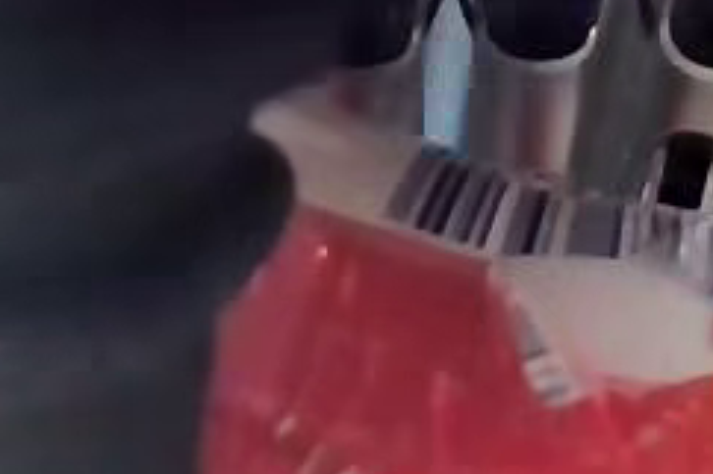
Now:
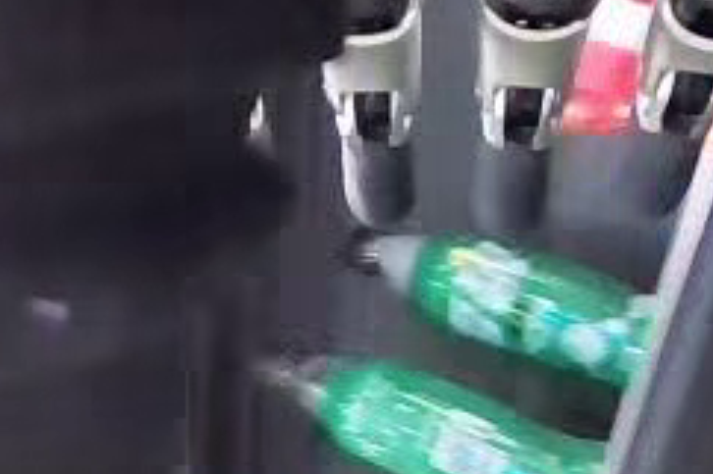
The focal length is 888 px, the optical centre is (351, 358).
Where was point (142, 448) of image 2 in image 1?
on the gripper
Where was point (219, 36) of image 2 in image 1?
on the gripper
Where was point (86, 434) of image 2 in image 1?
on the gripper
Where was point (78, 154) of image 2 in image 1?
on the gripper
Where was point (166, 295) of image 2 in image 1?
on the gripper
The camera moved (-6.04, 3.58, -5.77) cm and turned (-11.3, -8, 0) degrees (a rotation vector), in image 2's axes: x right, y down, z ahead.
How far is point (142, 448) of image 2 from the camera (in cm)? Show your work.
Match in image 1: it moves with the camera, so can't triangulate
Estimated depth ≈ 6.4 cm
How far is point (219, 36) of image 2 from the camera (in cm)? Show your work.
Match in image 1: it moves with the camera, so can't triangulate
Estimated depth ≈ 5.4 cm
